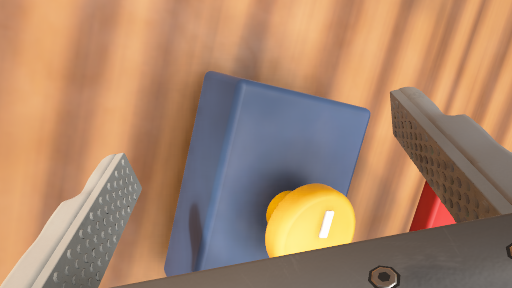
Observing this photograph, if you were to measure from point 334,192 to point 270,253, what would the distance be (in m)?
0.042

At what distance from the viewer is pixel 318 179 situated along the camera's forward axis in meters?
0.207

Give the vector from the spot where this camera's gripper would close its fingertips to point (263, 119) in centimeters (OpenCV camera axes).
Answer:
(0.3, -1.2, 2.7)

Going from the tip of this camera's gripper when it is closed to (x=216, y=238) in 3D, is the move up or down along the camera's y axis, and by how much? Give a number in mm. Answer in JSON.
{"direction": "down", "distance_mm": 49}

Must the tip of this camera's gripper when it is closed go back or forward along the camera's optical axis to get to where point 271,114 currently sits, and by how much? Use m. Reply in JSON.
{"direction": "forward", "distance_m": 0.029}

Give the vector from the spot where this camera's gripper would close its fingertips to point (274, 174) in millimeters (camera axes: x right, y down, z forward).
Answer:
(9, 16, 39)

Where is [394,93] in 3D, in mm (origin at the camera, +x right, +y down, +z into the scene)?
(53, -19, 138)

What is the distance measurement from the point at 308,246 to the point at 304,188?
0.090 ft

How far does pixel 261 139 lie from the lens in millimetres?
182

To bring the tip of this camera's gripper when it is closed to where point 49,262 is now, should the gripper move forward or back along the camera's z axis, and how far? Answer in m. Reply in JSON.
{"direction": "back", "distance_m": 0.051}

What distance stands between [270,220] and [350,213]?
0.041 metres

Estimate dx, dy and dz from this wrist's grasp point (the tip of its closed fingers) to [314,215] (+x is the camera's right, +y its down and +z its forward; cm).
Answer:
(2.7, 3.4, 1.6)

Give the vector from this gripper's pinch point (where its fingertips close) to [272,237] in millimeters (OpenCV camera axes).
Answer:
(7, 43, 15)

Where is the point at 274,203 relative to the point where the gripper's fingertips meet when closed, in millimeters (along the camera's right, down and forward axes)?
(9, 32, 41)

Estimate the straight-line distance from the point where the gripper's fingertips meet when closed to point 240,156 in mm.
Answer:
29

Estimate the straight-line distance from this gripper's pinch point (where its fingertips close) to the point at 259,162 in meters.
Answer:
0.034

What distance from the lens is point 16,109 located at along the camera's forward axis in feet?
0.598

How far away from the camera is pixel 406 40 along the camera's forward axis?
292mm

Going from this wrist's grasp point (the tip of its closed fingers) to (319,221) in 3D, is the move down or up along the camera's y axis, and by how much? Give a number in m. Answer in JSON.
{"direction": "down", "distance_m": 0.037}

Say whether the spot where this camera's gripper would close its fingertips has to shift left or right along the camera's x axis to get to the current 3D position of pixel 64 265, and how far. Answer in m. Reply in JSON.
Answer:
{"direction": "left", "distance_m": 0.055}
